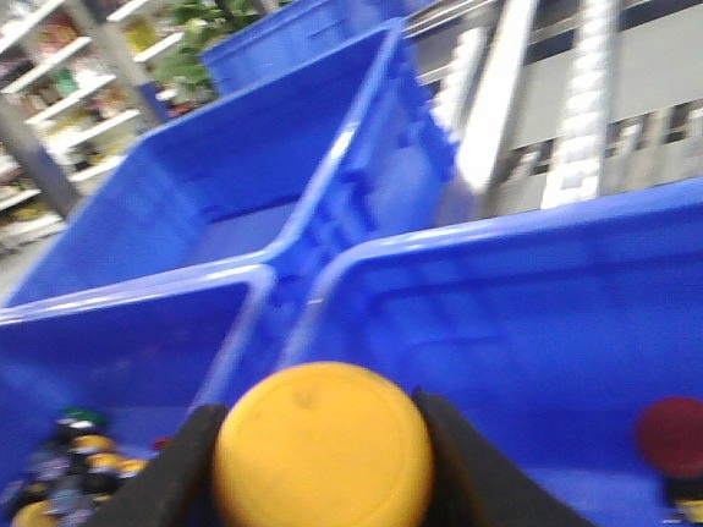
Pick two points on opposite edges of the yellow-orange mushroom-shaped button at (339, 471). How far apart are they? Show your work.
True span ≈ 3.4 cm
Edges: (213, 471), (432, 471)
Apparent span = 432 − 213 = 219 px
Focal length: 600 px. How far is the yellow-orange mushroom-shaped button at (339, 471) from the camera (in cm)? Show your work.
Distance from the camera = focal length × true span ÷ apparent span = 600 × 3.4 ÷ 219 = 9.3 cm
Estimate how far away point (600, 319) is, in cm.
32.0
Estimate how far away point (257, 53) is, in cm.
155.7
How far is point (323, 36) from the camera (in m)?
1.434
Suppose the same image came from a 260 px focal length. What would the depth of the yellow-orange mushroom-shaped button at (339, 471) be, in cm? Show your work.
Distance from the camera = focal length × true span ÷ apparent span = 260 × 3.4 ÷ 219 = 4.0 cm
